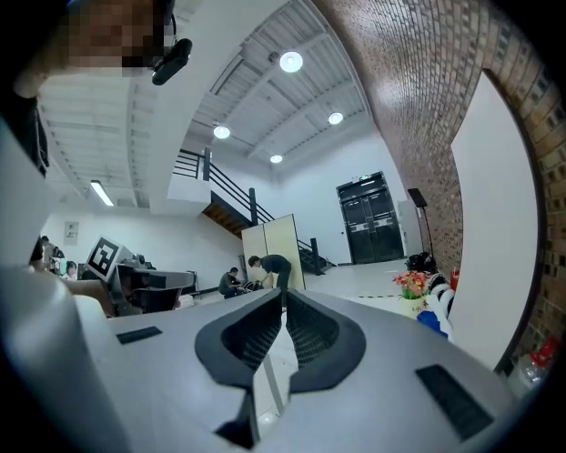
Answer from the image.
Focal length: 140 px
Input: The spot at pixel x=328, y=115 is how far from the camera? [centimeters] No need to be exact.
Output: 454 cm
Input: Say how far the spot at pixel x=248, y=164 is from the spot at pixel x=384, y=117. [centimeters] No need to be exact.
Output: 571 cm
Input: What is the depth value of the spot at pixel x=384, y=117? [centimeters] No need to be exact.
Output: 258 cm
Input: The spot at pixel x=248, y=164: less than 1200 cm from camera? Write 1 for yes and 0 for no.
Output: 1
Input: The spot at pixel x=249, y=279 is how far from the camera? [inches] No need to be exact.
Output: 145 in
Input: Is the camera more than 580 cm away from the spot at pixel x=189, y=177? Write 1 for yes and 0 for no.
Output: 0
